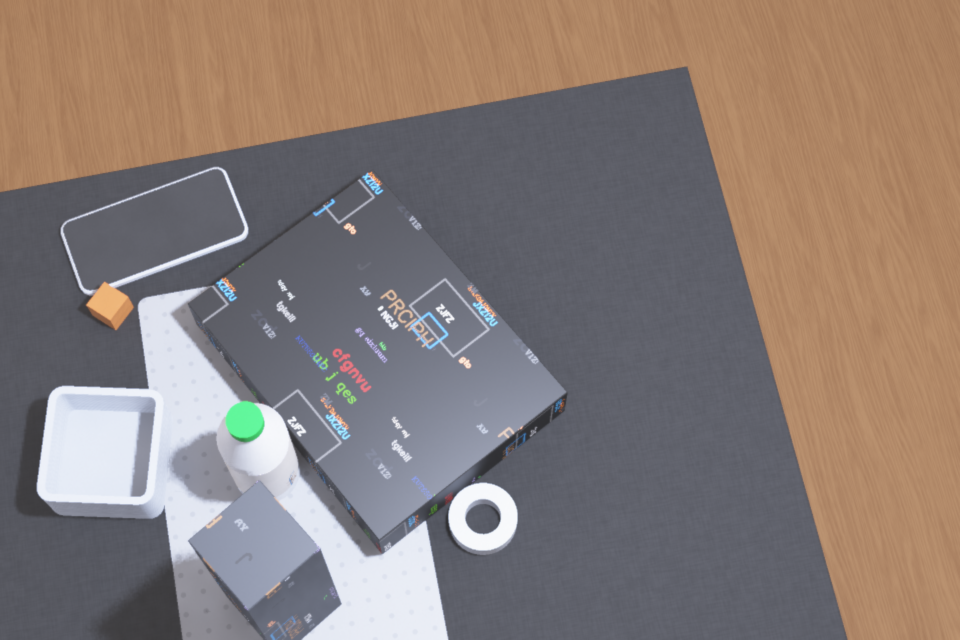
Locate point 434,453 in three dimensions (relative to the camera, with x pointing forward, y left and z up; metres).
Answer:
(1.449, 0.039, -0.113)

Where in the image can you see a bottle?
(258, 449)

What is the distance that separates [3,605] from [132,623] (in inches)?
4.43

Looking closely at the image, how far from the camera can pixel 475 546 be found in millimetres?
1460

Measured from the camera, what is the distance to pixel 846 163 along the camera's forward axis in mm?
2624

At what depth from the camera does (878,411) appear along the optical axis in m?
2.486

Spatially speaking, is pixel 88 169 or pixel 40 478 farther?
pixel 88 169

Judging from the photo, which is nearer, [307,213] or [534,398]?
[534,398]

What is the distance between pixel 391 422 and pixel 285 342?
0.388ft

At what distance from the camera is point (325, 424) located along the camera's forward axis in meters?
1.458

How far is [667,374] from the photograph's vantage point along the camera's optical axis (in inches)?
60.42

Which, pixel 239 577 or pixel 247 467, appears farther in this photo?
pixel 247 467

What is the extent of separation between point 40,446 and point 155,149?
1185mm

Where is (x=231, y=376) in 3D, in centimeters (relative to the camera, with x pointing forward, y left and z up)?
(153.1, 22.3, -5.1)

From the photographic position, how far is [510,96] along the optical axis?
8.735ft

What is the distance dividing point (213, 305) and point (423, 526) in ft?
0.875

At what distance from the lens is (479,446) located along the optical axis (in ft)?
4.763

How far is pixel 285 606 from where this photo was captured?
131.4 cm
